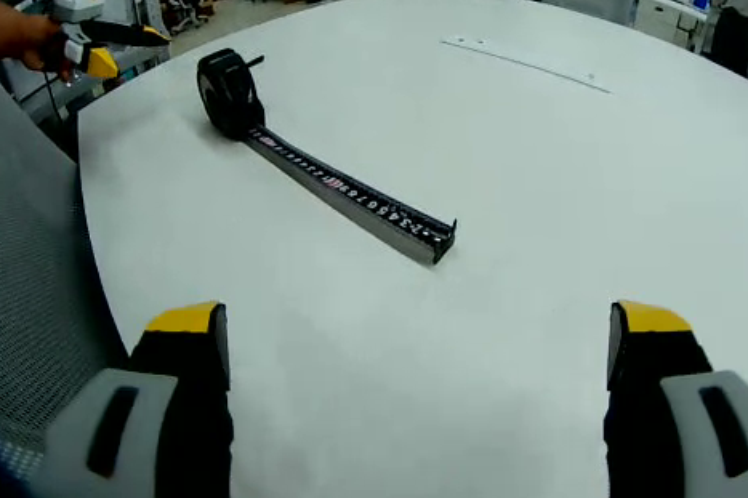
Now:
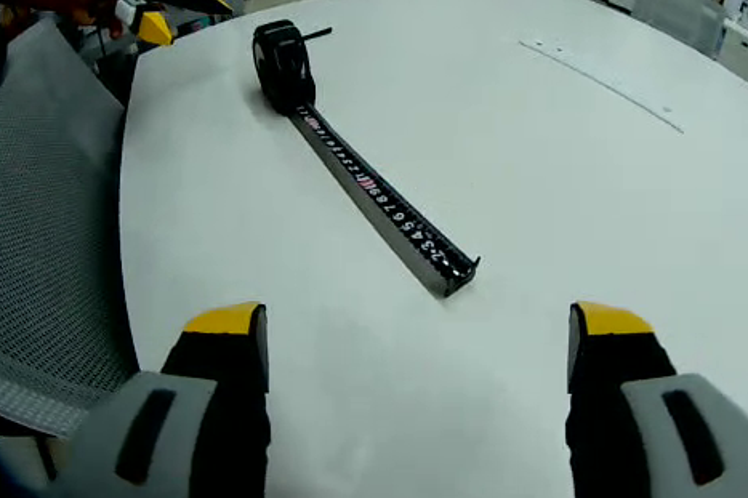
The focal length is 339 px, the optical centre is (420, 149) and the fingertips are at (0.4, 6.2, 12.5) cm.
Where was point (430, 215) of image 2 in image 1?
[400, 197]
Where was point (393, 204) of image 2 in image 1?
[364, 195]
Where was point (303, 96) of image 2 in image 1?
[253, 120]
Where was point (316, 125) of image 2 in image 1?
[272, 143]
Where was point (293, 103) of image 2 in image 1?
[245, 127]
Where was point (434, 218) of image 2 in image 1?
[405, 200]
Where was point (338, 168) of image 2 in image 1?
[302, 176]
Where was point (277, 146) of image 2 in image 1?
[235, 168]
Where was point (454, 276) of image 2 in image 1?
[437, 243]
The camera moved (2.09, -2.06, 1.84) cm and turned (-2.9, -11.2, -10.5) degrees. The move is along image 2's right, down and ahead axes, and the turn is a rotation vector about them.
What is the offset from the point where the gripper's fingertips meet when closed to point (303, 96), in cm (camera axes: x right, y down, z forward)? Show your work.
Match in image 1: (253, 120)
Lens distortion: too large to triangulate
Depth ≈ 32.3 cm
Right of the camera ≈ -11.7 cm
Down from the camera ≈ -5.3 cm
From the fingertips = (right, down, depth) − fingertips = (-11.7, -5.3, 32.3) − (0.4, 6.2, 12.5) = (-12.1, -11.5, 19.8) cm
If I closed now, would that point be between the fingertips? no
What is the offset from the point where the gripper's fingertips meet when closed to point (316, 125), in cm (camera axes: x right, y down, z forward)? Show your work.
Match in image 1: (272, 143)
Lens distortion: too large to triangulate
Depth ≈ 30.4 cm
Right of the camera ≈ -9.6 cm
Down from the camera ≈ -2.2 cm
From the fingertips = (right, down, depth) − fingertips = (-9.6, -2.2, 30.4) − (0.4, 6.2, 12.5) = (-10.0, -8.4, 17.9) cm
If I closed now, would that point be between the fingertips? no
